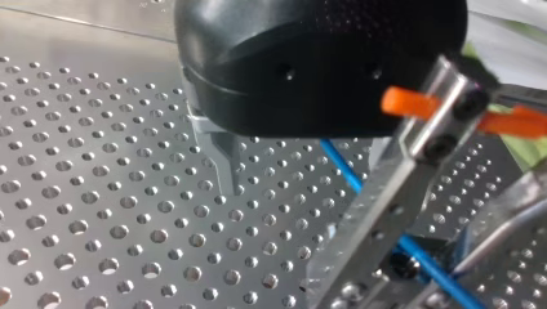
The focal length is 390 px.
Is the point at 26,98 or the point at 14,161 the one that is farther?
the point at 26,98

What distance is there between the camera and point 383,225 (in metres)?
0.065

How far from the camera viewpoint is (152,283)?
0.626 ft

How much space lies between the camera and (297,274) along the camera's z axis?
0.699ft

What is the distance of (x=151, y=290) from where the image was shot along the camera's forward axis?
18.9 centimetres

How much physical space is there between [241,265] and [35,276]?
0.097 metres

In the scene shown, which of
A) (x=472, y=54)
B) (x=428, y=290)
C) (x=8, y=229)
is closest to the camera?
(x=428, y=290)

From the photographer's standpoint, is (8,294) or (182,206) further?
(182,206)

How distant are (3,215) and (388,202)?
8.16 inches

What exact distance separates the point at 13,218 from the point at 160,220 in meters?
0.071

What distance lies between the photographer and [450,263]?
3.13 inches

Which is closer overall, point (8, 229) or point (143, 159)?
point (8, 229)

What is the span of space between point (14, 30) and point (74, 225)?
0.193 m

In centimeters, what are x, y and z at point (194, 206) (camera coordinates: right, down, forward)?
(-4.9, 2.3, 22.8)

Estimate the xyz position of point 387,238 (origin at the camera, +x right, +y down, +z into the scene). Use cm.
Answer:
(1.9, 1.2, 6.8)

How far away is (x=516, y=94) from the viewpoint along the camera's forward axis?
437 mm

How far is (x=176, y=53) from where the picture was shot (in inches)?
13.07

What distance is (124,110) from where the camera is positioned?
0.897 ft

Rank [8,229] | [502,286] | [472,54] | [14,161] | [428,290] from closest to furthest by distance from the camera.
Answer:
[428,290]
[8,229]
[14,161]
[502,286]
[472,54]

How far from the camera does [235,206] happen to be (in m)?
0.235

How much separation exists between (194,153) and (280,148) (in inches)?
2.41

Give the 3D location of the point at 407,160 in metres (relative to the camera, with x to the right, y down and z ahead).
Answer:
(0.018, -0.001, 0.054)

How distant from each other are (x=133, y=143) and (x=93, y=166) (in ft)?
0.096
